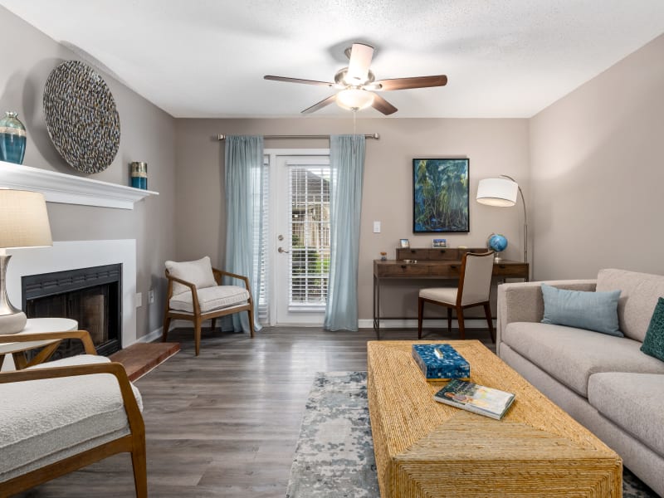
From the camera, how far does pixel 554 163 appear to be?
381 centimetres

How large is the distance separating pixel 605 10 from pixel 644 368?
2058 mm

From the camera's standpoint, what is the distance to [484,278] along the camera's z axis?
11.9 feet

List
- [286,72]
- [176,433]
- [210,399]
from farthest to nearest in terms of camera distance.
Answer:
1. [286,72]
2. [210,399]
3. [176,433]

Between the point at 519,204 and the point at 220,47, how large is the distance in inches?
138

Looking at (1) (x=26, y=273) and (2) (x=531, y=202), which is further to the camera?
(2) (x=531, y=202)

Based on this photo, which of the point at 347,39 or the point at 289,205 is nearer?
the point at 347,39

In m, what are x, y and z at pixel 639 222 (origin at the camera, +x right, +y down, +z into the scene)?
(2.24, -0.19, 2.76)

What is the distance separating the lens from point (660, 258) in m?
2.59

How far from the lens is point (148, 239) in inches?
151

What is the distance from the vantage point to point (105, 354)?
3.16 metres

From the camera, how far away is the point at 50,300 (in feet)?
8.73

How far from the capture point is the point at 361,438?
193 cm

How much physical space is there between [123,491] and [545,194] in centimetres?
427

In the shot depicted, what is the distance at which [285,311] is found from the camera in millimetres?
4457

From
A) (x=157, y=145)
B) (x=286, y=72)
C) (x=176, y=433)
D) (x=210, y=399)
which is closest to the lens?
(x=176, y=433)

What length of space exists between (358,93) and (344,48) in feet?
1.16

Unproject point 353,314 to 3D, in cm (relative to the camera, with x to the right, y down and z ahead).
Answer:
(24, 75, 427)

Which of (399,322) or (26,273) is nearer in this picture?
(26,273)

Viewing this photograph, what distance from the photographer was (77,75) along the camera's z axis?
8.93 feet

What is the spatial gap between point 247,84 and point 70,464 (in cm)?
305

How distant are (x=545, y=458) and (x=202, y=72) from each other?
339 cm

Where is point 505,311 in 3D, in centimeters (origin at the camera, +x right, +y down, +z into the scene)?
(129, 47, 282)
